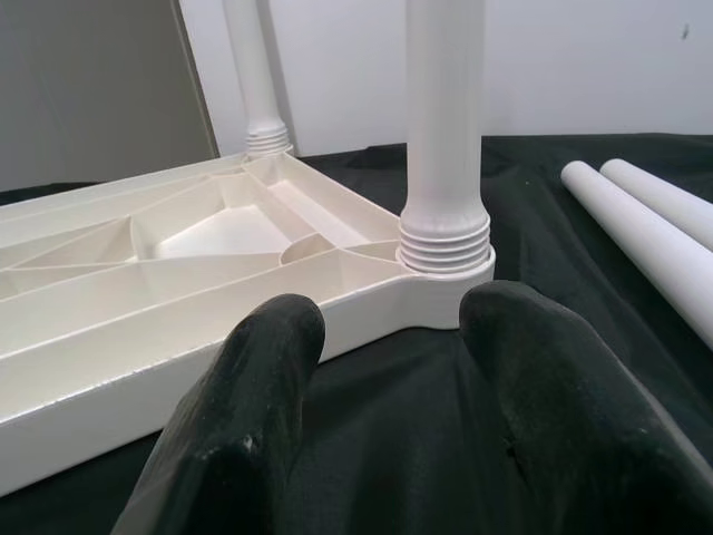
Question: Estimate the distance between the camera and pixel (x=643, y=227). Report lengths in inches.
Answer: Around 9.0 inches.

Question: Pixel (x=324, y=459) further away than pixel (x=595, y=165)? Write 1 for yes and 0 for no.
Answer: 0

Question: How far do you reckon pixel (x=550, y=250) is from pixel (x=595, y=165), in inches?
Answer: Around 7.2 inches.

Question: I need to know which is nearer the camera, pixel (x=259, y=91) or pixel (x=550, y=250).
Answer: Pixel (x=550, y=250).

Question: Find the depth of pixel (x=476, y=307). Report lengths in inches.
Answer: Around 3.7 inches.

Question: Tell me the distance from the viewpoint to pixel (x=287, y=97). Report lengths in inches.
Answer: Around 20.6 inches.

